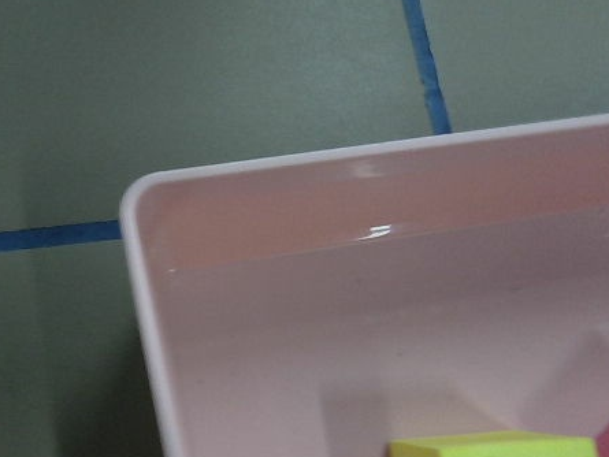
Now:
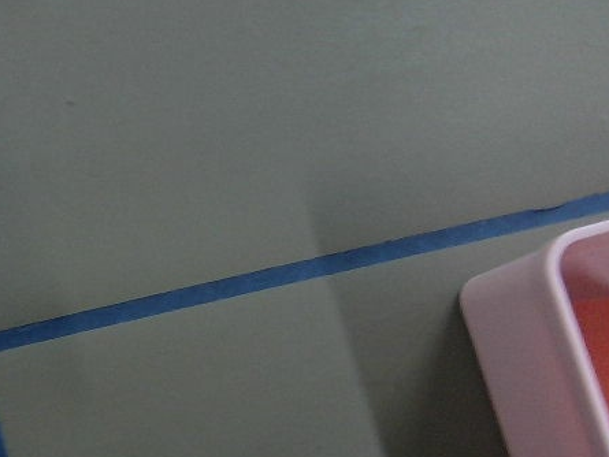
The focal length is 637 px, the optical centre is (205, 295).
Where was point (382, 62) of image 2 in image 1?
[120, 51]
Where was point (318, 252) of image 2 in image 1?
[23, 224]
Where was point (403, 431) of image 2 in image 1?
[83, 419]
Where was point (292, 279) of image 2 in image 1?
out of view
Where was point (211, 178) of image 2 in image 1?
out of view
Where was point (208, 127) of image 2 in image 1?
out of view
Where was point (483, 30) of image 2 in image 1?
[226, 33]
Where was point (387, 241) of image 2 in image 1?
[98, 222]
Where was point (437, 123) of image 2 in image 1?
[166, 114]
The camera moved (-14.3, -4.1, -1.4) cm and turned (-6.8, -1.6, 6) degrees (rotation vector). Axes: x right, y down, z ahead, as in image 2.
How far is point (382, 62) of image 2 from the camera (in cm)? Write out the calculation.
Same point in image 1: (120, 51)
Lens distortion: small
Without the rotation = (120, 51) rotated by (6.8, 1.6, -6) degrees = (104, -29)
Shift in x = 104 - 382 = -278 px
Pixels from centre = 104 - 205 = -101 px
Depth = (focal length * move right - pixels from centre * move ahead) / shift = (637 * (-14.3) - (-101) * (-1.4)) / (-278) = (-9109.1 - 141.4) / (-278) = -9250.5 / (-278) = 33.3 cm
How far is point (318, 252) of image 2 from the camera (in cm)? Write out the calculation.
Same point in image 1: (23, 224)
Lens distortion: small
Without the rotation = (23, 224) rotated by (6.8, 1.6, -6) degrees = (28, 166)
Shift in x = 28 - 318 = -290 px
Pixels from centre = 28 - 205 = -177 px
Depth = (focal length * move right - pixels from centre * move ahead) / shift = (637 * (-14.3) - (-177) * (-1.4)) / (-290) = (-9109.1 - 247.8) / (-290) = -9356.9 / (-290) = 32.3 cm
